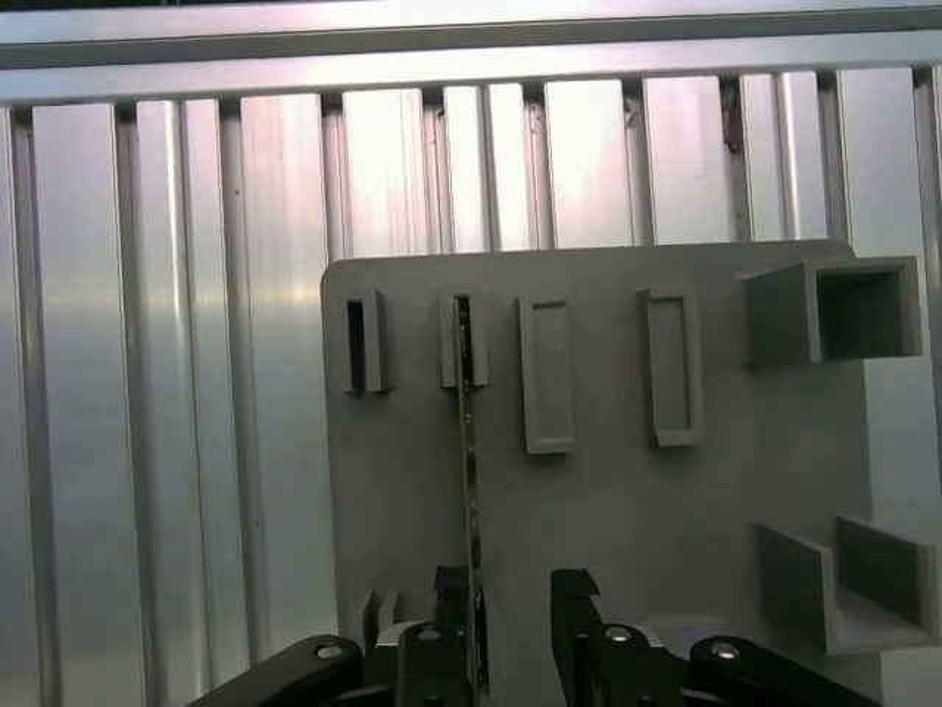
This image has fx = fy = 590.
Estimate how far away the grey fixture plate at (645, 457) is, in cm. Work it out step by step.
Real size ≈ 20.6 cm
Edge pixels: (331, 490), (868, 466)
Apparent size = sqrt((868 - 331)^2 + (490 - 466)^2) = 538 px
Distance = focal length * real size / apparent size = 590 * 20.6 / 538 = 22.6 cm
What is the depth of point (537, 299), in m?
0.210
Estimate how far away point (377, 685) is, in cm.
10.4
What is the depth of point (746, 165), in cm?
23.2
